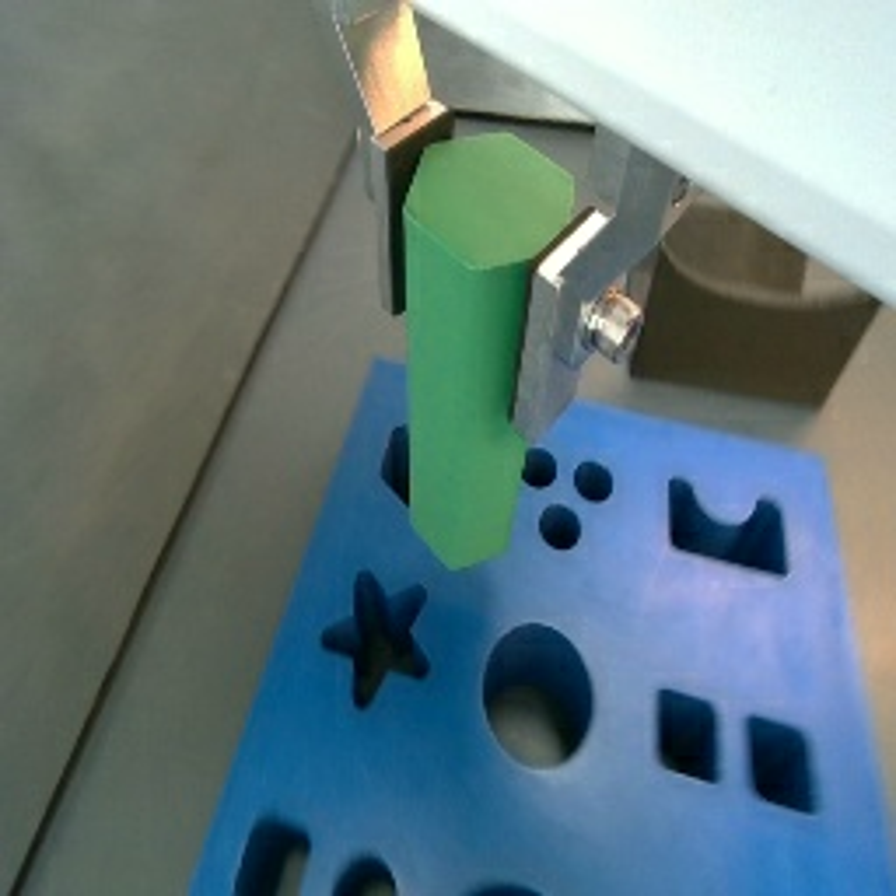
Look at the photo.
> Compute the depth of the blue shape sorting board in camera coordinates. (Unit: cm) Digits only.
21.0
